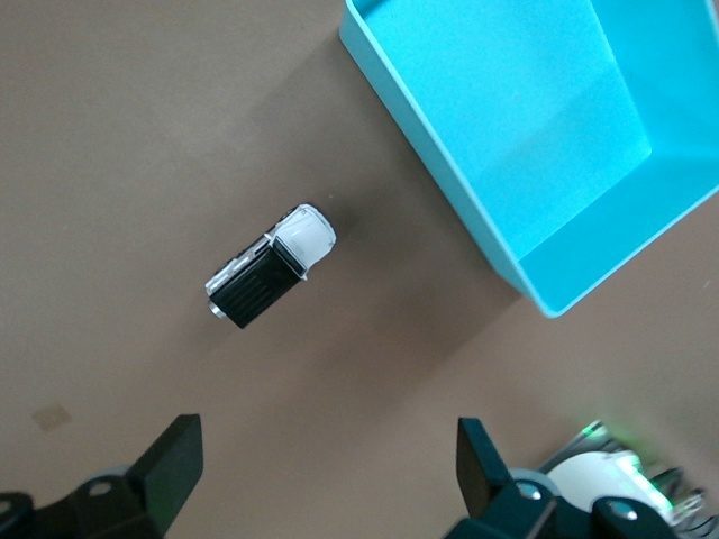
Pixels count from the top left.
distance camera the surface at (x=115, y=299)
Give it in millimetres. 407 mm
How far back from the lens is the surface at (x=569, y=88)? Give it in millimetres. 437 mm
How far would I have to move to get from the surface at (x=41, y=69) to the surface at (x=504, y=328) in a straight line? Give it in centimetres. 50.5 cm
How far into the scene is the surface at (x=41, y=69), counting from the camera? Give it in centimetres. 34.5 cm
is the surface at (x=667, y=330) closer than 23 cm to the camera Nope
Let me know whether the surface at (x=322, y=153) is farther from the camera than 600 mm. Nope
